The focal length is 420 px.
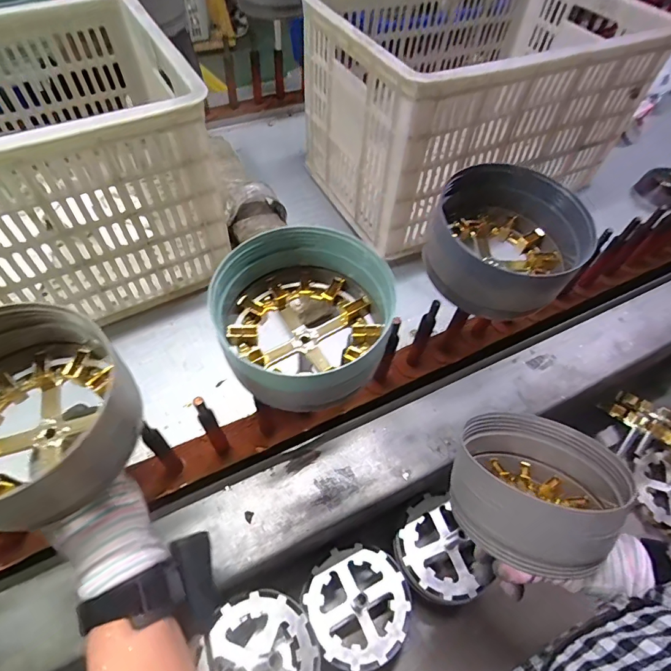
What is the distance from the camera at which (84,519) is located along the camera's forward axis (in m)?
0.30

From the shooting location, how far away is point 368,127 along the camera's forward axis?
57.4 cm

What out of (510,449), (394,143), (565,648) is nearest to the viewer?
(565,648)

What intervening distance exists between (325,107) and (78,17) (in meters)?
0.34

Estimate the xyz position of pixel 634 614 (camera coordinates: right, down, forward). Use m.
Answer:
(0.214, 0.199, 0.303)

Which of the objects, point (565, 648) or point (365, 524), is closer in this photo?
point (565, 648)

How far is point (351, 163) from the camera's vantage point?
0.65 metres

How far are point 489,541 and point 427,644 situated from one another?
335 millimetres

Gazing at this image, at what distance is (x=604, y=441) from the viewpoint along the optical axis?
29.95 inches

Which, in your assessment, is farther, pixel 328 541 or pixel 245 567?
pixel 328 541

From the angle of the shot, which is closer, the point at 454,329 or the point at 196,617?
the point at 196,617

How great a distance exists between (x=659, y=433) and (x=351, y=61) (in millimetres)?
688

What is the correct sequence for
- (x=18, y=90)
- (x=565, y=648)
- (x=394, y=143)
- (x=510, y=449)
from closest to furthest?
(x=565, y=648), (x=510, y=449), (x=394, y=143), (x=18, y=90)

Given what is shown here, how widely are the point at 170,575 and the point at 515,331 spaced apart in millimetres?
508

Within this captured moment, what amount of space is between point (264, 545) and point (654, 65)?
0.86 metres

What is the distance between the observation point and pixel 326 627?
498 mm

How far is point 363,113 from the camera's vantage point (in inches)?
22.55

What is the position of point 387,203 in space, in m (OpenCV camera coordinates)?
(0.072, -0.185, 0.592)

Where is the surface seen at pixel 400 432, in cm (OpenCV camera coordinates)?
(8.1, 12.1, 52.8)

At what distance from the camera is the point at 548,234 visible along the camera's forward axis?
428 mm

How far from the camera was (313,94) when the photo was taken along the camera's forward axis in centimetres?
67.8

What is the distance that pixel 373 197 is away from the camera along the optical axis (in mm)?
633

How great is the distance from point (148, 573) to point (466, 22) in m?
1.10
